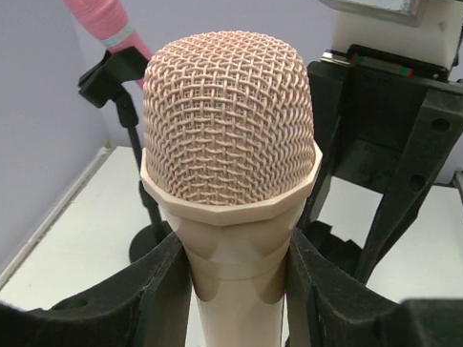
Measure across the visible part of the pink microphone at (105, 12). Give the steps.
Actual size ≈ 4.1 cm
Endpoints: (86, 29), (119, 2)
Size in pixels = sqrt((119 - 86)^2 + (29 - 2)^2) = 43 px
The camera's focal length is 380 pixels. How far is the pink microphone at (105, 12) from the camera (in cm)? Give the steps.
Distance = focal length * actual size / size in pixels = 380 * 4.1 / 43 = 36.2 cm
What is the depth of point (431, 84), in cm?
17.3
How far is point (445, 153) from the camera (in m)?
0.173
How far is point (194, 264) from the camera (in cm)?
11.7
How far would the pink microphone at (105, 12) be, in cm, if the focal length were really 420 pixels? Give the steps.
Distance = focal length * actual size / size in pixels = 420 * 4.1 / 43 = 40.0 cm
